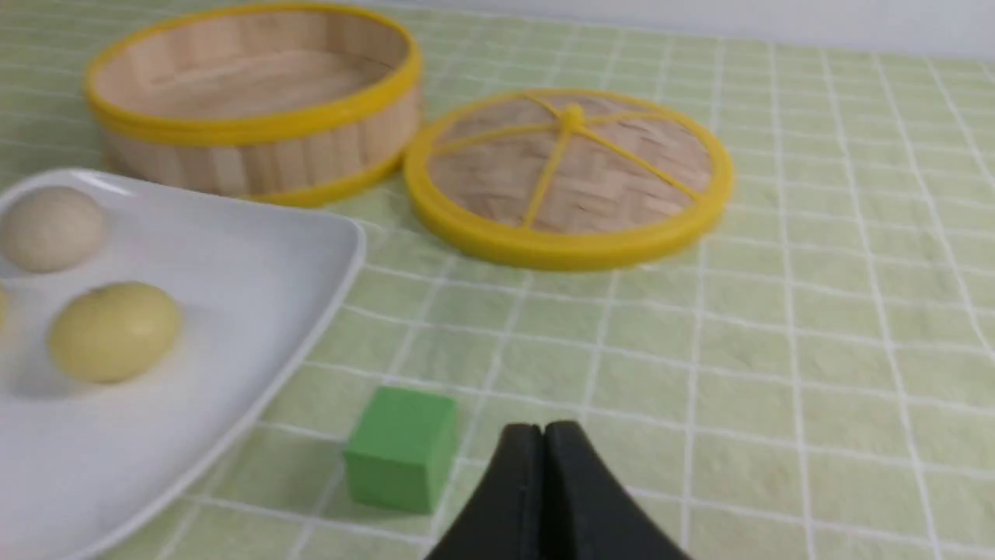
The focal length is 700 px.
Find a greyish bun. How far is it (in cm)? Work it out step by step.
Position in the image: (51, 228)
Opposite edges: (53, 186), (53, 271)
Size in pixels = 271 - 186 = 85 px
True size ≈ 4.7 cm
Depth = focal length × true size / size in pixels = 700 × 4.7 / 85 = 38.7 cm
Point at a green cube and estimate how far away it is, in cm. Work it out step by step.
Position in the image: (400, 448)
Opposite edges: (389, 508), (412, 390)
Size in pixels = √((412 - 389)² + (508 - 390)²) = 120 px
True size ≈ 4.7 cm
Depth = focal length × true size / size in pixels = 700 × 4.7 / 120 = 27.4 cm
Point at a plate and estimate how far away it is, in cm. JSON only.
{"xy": [256, 327], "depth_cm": 36.3}
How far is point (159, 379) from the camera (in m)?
0.333
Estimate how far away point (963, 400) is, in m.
0.332
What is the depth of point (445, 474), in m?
0.291
